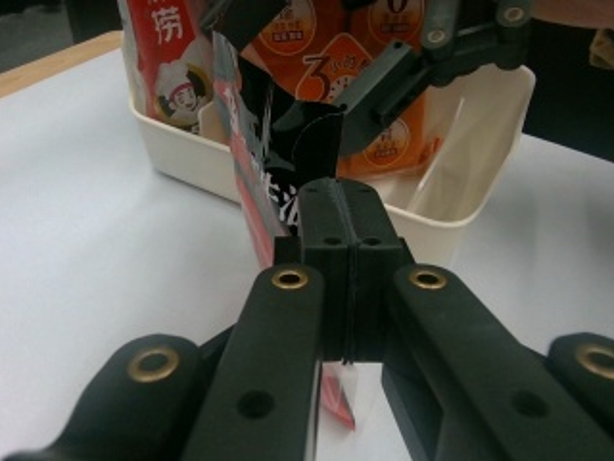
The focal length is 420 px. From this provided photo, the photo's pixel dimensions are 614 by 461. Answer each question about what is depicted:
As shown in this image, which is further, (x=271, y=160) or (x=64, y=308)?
(x=64, y=308)

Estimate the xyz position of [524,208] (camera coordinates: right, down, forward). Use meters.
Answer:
(0.164, -0.017, 0.312)

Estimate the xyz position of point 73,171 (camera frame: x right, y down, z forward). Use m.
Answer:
(-0.163, -0.041, 0.290)

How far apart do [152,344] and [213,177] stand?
21.1 centimetres

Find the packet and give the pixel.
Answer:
[256,181]

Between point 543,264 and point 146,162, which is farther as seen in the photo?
point 146,162

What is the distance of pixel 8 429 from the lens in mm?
172

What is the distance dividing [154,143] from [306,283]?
8.81 inches

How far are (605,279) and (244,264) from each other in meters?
0.232

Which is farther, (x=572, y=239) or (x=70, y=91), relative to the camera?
(x=70, y=91)

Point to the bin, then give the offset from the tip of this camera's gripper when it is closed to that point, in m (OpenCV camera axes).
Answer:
(179,145), offset (-0.083, -0.048, 0.148)

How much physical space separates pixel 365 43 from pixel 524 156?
0.202m

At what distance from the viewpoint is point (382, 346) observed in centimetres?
8.8

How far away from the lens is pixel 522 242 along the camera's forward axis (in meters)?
0.285

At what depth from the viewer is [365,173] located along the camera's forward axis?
292 mm

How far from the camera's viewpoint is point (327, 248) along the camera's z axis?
84 mm

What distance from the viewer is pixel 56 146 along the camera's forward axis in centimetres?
30.8

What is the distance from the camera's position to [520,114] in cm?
22.6

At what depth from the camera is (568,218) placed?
0.309 metres
